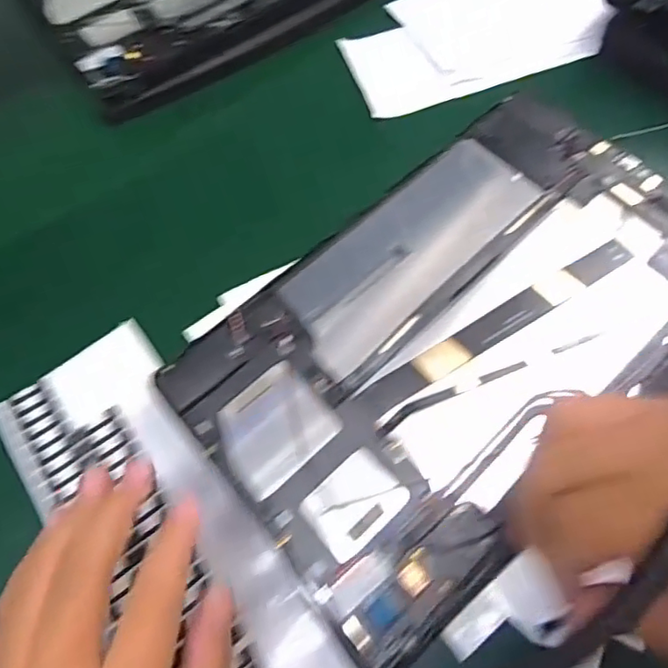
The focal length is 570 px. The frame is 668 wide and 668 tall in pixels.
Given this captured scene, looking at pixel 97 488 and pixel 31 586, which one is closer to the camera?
pixel 31 586

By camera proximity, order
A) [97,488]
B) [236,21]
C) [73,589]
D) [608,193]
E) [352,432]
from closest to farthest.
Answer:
[73,589] → [97,488] → [352,432] → [608,193] → [236,21]

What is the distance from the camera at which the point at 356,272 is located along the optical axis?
0.269 meters

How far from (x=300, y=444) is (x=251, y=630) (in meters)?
0.074

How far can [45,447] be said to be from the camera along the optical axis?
28.0 centimetres

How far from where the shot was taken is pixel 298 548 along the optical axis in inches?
8.89

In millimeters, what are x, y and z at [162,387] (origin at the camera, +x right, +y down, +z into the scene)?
(-73, 23, 256)

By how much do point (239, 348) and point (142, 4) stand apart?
10.57 inches

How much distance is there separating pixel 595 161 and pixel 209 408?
21.8cm

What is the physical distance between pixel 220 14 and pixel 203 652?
0.354 m

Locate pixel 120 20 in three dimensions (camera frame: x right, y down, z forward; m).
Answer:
(-0.139, -0.205, 0.375)

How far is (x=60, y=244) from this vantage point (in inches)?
13.81

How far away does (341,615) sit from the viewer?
0.696 ft

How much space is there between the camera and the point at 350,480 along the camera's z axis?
0.765ft

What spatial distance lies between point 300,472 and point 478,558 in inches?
2.98

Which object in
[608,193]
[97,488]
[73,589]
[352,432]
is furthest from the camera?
[608,193]

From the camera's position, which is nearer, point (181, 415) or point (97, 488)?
point (97, 488)

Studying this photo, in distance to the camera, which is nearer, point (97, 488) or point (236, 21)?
point (97, 488)

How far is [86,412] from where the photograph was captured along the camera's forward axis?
0.931 ft

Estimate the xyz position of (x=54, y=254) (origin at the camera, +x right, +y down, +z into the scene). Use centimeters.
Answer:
(-16.2, -4.7, 34.7)

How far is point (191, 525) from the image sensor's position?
21.1cm

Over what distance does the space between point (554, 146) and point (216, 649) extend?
0.862 feet

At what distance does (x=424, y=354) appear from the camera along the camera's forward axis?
0.813 ft
